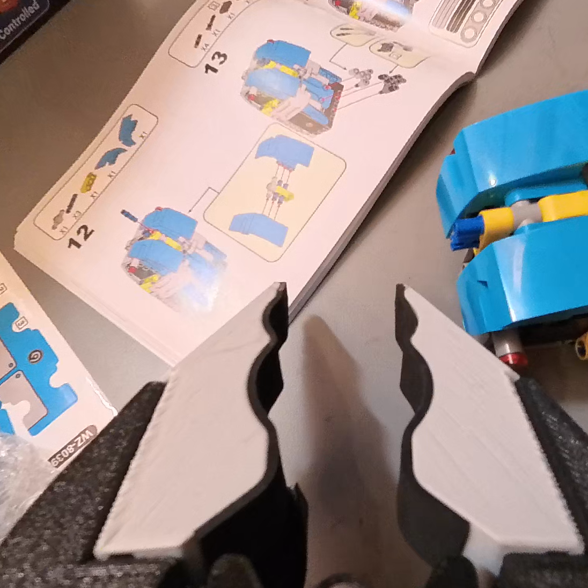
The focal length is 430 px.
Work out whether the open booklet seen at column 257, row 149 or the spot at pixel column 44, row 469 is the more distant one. The open booklet seen at column 257, row 149
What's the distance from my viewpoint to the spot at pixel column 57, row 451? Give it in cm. Roughly 16.8 cm
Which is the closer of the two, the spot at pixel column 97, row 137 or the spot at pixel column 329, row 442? The spot at pixel column 329, row 442
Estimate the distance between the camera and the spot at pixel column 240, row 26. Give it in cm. Roughly 21.3 cm
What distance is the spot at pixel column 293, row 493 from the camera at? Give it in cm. Roughly 14.3 cm
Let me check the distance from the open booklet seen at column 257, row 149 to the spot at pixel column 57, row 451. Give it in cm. Roughly 14.2 cm
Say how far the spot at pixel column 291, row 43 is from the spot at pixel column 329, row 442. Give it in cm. Roughly 17.2 cm
